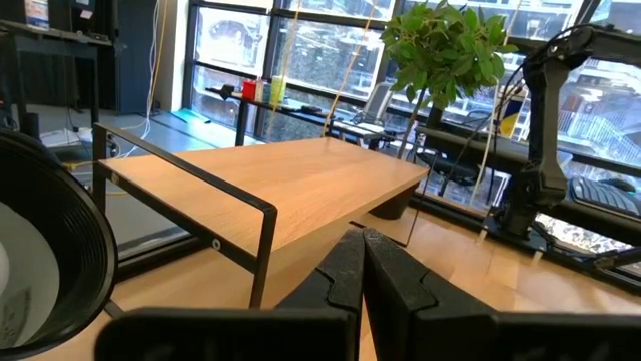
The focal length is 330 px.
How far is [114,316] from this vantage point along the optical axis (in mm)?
319

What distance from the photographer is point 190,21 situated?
14.074 ft

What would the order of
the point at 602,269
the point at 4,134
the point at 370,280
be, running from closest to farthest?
the point at 370,280 → the point at 4,134 → the point at 602,269

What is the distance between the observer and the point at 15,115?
93.19 inches

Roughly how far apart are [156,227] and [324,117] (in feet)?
7.064

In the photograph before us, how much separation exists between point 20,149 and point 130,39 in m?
4.269

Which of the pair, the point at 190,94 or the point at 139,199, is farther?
the point at 190,94

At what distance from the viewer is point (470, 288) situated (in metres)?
0.508

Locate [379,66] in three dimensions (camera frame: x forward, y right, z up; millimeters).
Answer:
(3386, 583, 1227)

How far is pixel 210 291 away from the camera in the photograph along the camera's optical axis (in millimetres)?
386

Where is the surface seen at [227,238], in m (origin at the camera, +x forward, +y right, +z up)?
(0.218, -0.064, -0.036)

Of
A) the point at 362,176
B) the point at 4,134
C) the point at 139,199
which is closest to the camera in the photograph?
the point at 4,134

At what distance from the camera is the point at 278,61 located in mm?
3872

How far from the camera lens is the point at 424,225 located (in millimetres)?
713

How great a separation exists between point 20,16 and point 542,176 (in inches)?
130.18

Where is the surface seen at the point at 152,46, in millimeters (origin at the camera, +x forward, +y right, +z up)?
(3836, -2036, 1639)

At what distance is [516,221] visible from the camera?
27.30 inches

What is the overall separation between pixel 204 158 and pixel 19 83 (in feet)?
9.602

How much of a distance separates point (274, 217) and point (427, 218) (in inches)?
24.69

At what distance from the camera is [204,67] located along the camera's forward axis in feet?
14.307

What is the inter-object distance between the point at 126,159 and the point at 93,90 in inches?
137.15

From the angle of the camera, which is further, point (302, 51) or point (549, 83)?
point (302, 51)

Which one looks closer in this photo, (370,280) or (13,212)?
(370,280)
